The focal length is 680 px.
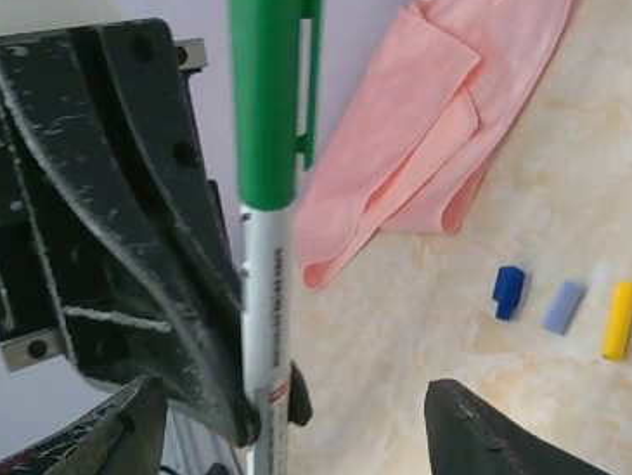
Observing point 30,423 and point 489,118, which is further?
point 30,423

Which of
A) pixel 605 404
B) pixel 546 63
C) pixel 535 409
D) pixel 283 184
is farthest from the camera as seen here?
pixel 546 63

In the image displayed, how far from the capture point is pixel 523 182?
1.535 feet

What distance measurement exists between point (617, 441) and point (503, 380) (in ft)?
0.28

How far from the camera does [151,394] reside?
137 mm

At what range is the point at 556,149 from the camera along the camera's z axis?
45.6 cm

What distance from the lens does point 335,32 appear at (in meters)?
0.73

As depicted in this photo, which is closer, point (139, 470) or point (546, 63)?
point (139, 470)

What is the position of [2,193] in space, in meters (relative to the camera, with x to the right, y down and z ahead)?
(-0.088, -0.012, 0.192)

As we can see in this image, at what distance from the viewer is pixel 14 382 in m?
0.76

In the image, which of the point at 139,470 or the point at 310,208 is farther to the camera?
the point at 310,208

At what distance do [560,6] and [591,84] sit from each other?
0.09 meters

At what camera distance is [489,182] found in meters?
0.50

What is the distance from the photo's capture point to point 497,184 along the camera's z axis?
0.49 meters

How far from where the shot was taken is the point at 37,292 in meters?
0.21

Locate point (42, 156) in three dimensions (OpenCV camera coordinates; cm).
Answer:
(-7.1, -2.1, 17.7)

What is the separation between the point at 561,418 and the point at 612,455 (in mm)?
37

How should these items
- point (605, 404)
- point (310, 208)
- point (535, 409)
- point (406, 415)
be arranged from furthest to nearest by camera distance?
point (310, 208), point (406, 415), point (535, 409), point (605, 404)

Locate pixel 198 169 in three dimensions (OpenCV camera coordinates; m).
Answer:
(-0.033, -0.019, 0.192)

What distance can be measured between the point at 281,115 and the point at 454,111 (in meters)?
0.48

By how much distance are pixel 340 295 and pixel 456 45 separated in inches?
9.34

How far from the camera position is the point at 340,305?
1.923 feet

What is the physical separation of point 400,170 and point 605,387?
291 mm
